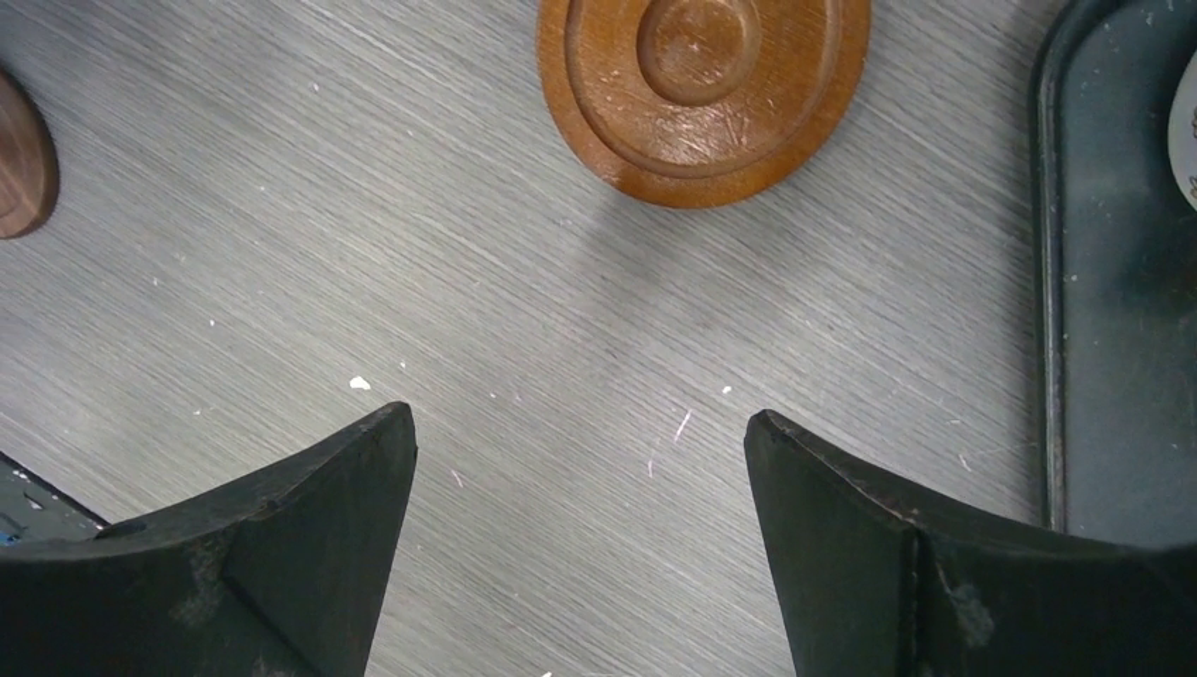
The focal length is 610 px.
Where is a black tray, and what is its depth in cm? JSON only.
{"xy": [1115, 219], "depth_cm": 19.9}
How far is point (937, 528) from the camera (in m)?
0.074
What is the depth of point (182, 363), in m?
0.313
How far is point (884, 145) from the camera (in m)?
0.208
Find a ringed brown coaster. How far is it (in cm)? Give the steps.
Pixel: (700, 88)
Edges: (548, 103), (847, 103)
Span in the image = 847 - 548 = 299 px
Real span ≈ 10.1 cm
Distance from the camera = focal length × real span / span in the image = 610 × 10.1 / 299 = 20.6 cm
